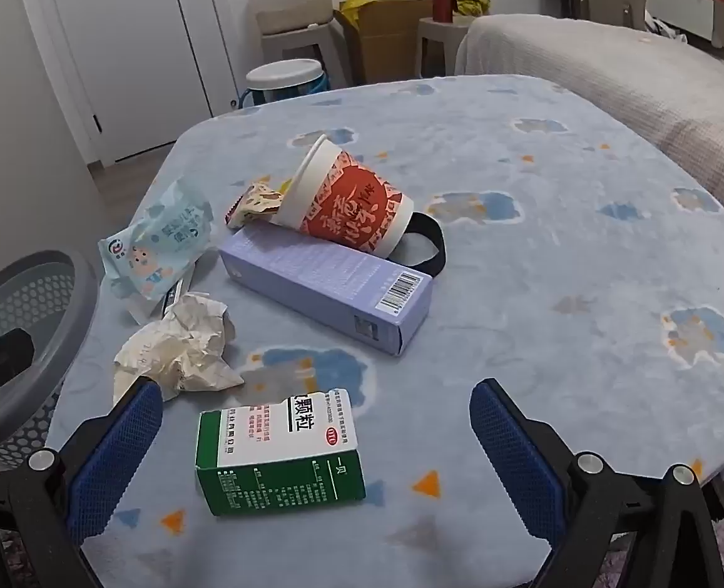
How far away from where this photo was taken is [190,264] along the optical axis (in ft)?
0.909

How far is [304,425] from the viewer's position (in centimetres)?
17.4

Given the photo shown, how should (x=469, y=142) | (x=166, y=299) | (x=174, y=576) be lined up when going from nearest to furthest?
(x=174, y=576), (x=166, y=299), (x=469, y=142)

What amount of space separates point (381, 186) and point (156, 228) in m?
0.167

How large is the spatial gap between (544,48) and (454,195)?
1.915ft

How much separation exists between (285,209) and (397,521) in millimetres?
196

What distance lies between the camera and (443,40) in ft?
3.547

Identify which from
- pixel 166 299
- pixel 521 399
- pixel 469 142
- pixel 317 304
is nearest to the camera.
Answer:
pixel 521 399

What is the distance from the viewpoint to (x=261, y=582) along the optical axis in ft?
0.464

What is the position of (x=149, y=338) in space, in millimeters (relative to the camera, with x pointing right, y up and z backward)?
(-128, -29, -207)

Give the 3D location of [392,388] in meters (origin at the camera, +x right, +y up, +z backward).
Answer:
(0.018, -0.054, -0.215)

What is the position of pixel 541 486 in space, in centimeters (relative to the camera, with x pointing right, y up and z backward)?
(4.1, -4.3, -7.1)

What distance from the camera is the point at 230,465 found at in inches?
6.20

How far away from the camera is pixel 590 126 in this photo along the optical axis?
44.3 centimetres

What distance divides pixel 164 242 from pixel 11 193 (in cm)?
66.9

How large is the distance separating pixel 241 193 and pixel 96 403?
0.259m

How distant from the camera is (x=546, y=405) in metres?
0.196

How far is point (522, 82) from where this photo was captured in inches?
22.98

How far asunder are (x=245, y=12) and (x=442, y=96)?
141.6cm

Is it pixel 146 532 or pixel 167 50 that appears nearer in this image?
pixel 146 532

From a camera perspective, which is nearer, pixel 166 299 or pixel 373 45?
pixel 166 299

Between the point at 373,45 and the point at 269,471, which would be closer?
the point at 269,471

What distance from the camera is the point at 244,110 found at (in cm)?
59.3
